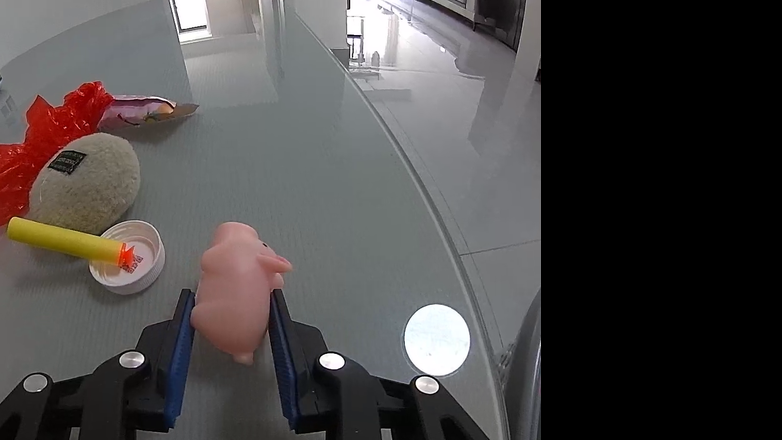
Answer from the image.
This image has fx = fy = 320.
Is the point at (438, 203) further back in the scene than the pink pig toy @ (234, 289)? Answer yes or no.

Yes.

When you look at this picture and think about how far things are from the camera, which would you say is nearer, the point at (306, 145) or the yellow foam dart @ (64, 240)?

yellow foam dart @ (64, 240)

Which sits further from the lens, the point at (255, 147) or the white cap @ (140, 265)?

point at (255, 147)

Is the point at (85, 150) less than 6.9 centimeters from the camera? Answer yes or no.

No.

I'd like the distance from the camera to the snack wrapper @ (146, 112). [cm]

21.8

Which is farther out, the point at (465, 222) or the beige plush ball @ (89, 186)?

point at (465, 222)

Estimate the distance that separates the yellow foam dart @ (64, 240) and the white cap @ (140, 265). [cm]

4.1

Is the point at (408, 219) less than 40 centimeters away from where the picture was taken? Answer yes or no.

Yes.

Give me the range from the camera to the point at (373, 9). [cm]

321.0

